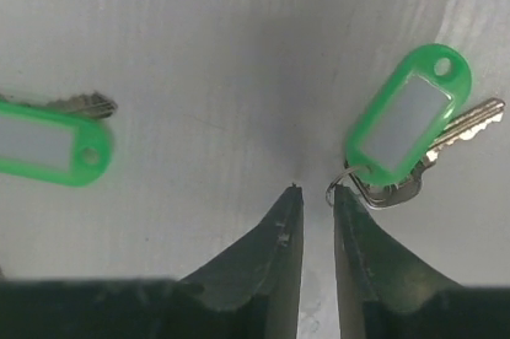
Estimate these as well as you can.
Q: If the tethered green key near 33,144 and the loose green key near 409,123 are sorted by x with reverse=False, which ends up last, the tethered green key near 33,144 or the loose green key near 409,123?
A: the loose green key
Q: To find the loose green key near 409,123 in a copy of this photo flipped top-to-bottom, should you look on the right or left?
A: right
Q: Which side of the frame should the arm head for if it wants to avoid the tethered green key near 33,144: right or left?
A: right
